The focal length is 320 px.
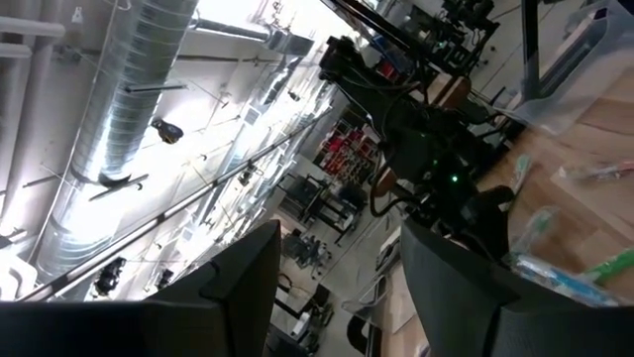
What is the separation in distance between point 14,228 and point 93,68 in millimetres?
1551

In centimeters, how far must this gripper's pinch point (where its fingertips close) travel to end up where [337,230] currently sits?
517.6

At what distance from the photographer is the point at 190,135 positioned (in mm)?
4362

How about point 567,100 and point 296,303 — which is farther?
point 296,303

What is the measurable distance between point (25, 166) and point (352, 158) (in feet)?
12.70

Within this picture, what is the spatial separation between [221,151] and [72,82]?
2727 millimetres

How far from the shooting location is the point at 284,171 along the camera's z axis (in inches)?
213.58

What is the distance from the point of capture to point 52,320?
0.03 metres

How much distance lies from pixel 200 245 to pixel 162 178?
1.51m

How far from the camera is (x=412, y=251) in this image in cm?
9.5

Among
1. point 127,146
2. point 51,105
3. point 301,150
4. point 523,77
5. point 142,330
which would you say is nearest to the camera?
point 142,330

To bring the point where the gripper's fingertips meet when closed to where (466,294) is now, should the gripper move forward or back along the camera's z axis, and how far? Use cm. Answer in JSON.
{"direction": "back", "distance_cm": 4.1}

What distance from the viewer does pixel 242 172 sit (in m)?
5.42

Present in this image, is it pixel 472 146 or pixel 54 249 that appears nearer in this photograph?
pixel 472 146

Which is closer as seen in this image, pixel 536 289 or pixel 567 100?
pixel 536 289

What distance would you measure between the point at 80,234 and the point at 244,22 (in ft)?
9.36

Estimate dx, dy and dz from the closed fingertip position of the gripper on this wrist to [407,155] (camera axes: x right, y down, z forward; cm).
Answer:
(10.4, -5.4, 30.7)

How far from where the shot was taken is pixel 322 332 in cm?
409.7

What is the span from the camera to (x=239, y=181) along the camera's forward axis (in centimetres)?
542.4

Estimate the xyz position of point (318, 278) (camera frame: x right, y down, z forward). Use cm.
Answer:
(-1.5, 144.5, 482.8)

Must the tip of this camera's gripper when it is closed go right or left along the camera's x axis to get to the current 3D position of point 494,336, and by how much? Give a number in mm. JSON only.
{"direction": "right", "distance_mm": 23}

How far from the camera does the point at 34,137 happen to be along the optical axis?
2532mm

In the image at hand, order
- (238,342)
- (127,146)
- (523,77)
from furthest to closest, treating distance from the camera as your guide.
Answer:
(127,146) → (523,77) → (238,342)

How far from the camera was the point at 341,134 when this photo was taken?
16.905ft

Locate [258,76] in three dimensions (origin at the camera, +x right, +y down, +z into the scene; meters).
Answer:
(-1.022, -1.746, 5.328)

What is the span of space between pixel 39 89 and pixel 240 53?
8.885 feet

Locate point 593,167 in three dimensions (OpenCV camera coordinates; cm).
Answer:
(35.6, -1.9, 41.2)
